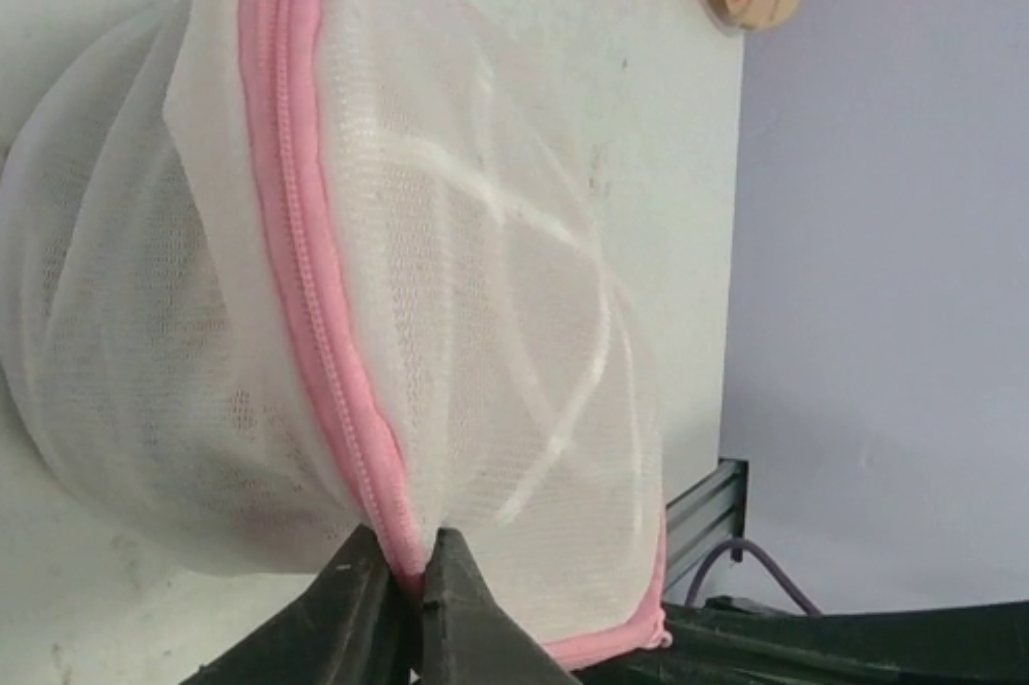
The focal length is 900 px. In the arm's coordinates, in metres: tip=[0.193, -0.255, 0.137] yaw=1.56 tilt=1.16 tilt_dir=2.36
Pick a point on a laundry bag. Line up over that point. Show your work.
Laundry bag: at (318, 331)
Where the gripper would land: (250, 512)
Gap right in the picture ≈ -0.027 m (measured parallel to the ground, though from here the point appears right of the landing spot)
Gap up in the picture ≈ 0.037 m
Picture right, in the arm's axes = (cos(yaw), sin(yaw)) = (cos(1.56), sin(1.56)) = (0.011, 1.000)
Picture up, in the arm's axes = (-sin(yaw), cos(yaw)) = (-1.000, 0.011)
Move = gap right × picture right + gap up × picture up = -0.027 × (0.011, 1.000) + 0.037 × (-1.000, 0.011) = (-0.037, -0.027) m
New position = tip + move = (0.193, -0.255) + (-0.037, -0.027) = (0.156, -0.282) m
Distance to move = √((-0.037)² + (-0.027)²) = 0.046 m
Already lined up (within 0.02 m)? 0.046 ≥ 0.02, so no
